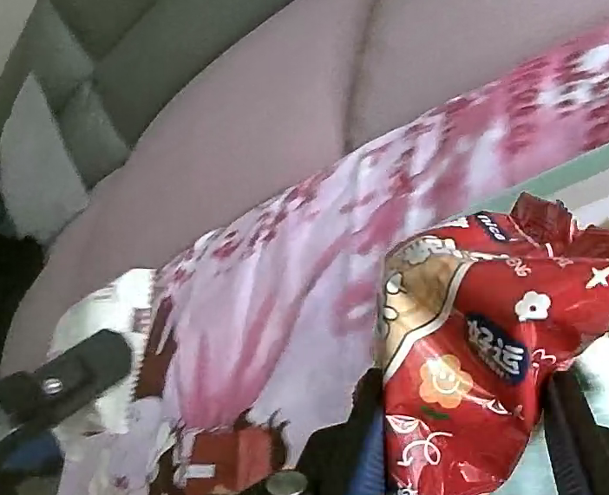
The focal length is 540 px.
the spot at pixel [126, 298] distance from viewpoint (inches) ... 8
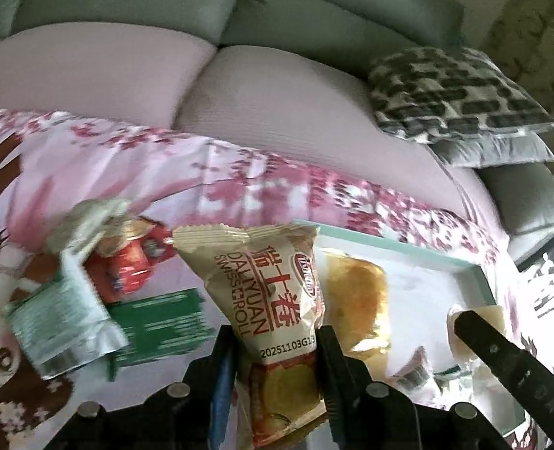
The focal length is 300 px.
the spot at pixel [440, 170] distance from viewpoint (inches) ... 22
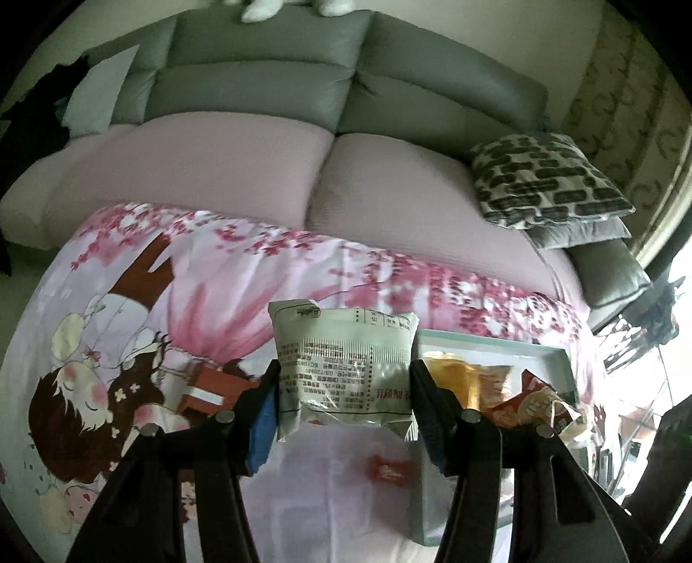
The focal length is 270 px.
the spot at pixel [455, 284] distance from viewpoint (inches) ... 15
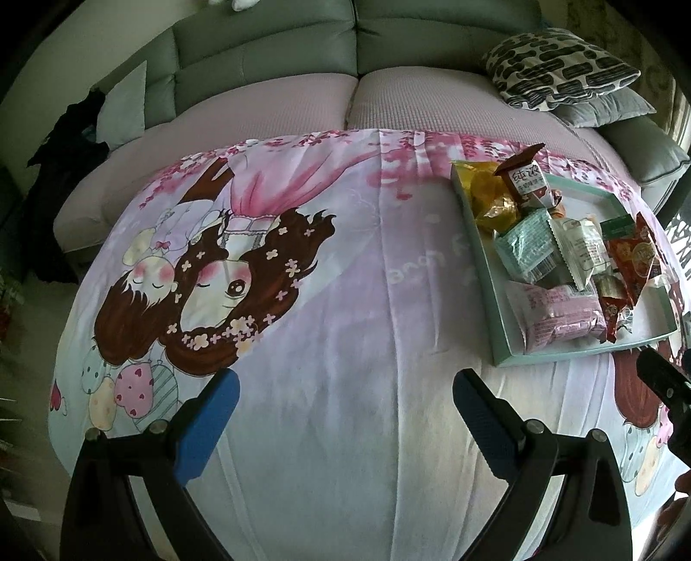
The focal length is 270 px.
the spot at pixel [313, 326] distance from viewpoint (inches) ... 8
